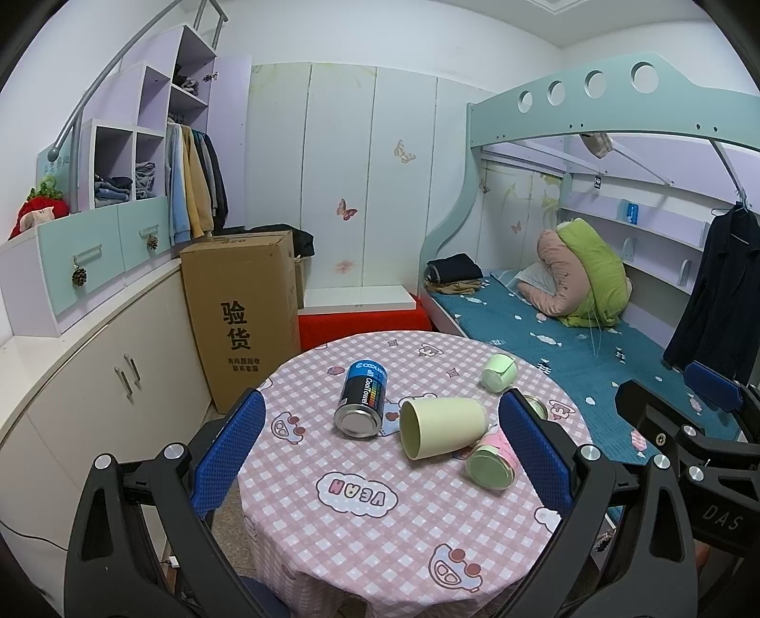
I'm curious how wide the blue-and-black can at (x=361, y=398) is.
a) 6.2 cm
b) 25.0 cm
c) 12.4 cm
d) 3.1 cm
a)
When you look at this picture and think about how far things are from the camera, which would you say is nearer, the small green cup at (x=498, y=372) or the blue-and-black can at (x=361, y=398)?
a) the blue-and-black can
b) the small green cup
a)
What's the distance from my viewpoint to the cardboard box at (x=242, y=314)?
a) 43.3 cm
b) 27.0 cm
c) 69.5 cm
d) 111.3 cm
d)
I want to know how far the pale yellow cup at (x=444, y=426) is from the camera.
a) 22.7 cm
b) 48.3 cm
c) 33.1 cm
c)
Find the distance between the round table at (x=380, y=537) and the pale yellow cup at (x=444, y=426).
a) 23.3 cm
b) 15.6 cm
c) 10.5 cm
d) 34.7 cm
b)
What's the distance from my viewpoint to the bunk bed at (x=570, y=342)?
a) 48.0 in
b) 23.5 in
a)
